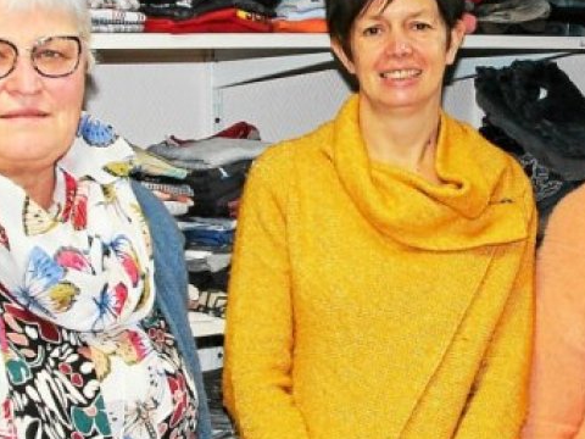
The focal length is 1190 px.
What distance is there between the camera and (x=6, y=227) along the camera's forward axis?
152cm

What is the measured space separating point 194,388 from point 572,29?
1.64 meters

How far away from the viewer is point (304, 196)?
190 cm

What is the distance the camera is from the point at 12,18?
4.96 feet

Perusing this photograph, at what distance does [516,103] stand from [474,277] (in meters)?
1.07

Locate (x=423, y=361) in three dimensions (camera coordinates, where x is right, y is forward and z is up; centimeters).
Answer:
(20, 184, -22)

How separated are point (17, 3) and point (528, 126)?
1584mm

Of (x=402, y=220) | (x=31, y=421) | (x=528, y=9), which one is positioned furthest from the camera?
(x=528, y=9)

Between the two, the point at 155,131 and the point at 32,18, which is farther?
the point at 155,131

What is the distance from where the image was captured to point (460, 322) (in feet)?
6.07

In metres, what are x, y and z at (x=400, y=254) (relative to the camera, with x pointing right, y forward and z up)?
(0.17, 1.87, -0.05)

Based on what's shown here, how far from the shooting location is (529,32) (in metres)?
2.84

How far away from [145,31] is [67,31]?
2.35 feet

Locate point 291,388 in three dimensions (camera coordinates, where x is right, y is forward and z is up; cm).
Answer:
(0, 189, -27)

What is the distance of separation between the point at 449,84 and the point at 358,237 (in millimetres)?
1513

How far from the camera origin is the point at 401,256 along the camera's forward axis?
1.87 m

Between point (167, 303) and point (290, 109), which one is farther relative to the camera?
point (290, 109)

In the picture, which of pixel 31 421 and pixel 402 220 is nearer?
pixel 31 421

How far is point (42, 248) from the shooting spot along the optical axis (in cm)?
153

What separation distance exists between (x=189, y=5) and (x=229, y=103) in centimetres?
71

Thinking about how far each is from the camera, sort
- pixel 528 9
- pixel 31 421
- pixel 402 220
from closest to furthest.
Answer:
pixel 31 421, pixel 402 220, pixel 528 9

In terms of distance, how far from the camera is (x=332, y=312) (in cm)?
184

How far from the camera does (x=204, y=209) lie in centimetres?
245
